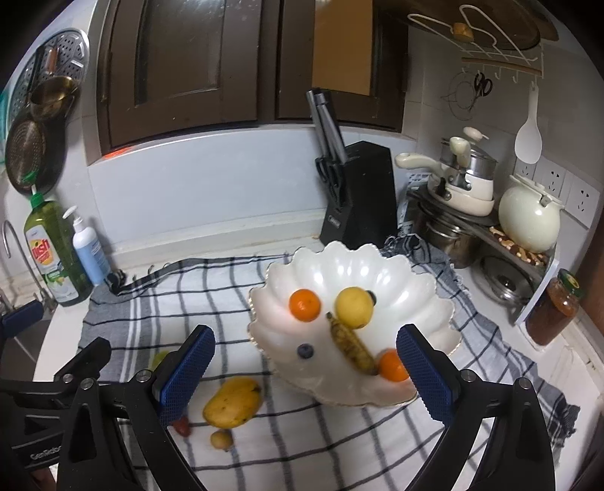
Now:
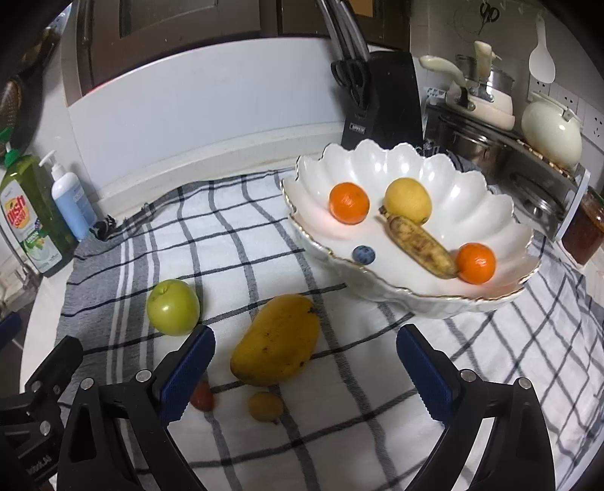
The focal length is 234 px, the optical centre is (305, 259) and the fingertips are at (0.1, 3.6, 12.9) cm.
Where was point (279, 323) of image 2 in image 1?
[233, 395]
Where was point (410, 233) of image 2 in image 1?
[343, 339]
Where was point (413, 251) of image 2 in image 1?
[344, 353]
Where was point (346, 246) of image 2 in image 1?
[295, 342]
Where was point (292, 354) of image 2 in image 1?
[238, 414]
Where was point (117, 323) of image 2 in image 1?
[127, 368]
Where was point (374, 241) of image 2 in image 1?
[318, 339]
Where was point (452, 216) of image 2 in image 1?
[398, 314]
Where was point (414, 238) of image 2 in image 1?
[345, 343]
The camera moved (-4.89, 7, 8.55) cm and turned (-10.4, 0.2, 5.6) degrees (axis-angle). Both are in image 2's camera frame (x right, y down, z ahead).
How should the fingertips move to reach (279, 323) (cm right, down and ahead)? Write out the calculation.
In image 1: (233, 395)
Lens distortion: too large to triangulate
Estimated depth ≈ 15.4 cm
Right of the camera ≈ -1.7 cm
Down from the camera ≈ 4.4 cm
Offset = (right, down, depth) − fingertips = (-1.7, 4.4, 15.4) − (0.1, 3.6, 12.9) = (-1.8, 0.8, 2.5) cm
Between the fingers? no
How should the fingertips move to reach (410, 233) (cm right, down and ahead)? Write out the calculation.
In image 1: (343, 339)
Lens distortion: too large to triangulate
Estimated depth ≈ 21.6 cm
Right of the camera ≈ 10.5 cm
Down from the camera ≈ -2.6 cm
Offset = (right, down, depth) − fingertips = (10.5, -2.6, 21.6) − (0.1, 3.6, 12.9) = (10.4, -6.2, 8.7) cm
Between the fingers? no
